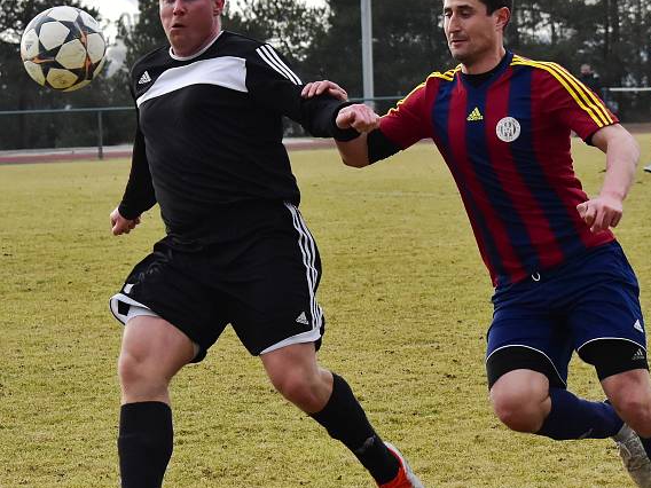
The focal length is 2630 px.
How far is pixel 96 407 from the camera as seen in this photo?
1233 cm

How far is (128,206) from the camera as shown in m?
9.82

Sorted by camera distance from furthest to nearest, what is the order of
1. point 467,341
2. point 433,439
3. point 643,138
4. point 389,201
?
point 643,138, point 389,201, point 467,341, point 433,439

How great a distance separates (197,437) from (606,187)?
3.72 metres

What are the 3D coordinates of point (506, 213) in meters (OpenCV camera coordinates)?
(0.59, -0.10, 8.58)

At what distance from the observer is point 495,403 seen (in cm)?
836

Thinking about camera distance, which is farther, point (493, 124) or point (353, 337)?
point (353, 337)

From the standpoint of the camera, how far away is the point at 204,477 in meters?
9.96

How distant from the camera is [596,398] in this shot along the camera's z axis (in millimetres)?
12260

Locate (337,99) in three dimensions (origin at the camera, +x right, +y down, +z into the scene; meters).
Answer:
(0.04, -0.47, 8.49)

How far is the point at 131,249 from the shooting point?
23.8 metres

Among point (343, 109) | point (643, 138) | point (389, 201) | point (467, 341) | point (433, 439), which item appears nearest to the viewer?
point (343, 109)

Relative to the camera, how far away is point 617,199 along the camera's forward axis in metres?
7.76

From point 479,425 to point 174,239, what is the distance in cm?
279

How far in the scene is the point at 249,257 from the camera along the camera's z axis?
28.1 ft

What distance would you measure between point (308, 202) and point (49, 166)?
25.7 meters

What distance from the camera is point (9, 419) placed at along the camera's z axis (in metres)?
11.9

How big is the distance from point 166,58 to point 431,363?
5137 millimetres

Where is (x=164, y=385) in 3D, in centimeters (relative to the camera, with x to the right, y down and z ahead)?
(-51, 45, 838)

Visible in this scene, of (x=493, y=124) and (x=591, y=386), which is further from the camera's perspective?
(x=591, y=386)

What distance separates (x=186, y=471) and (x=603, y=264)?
2366mm

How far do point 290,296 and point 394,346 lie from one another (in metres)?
6.41
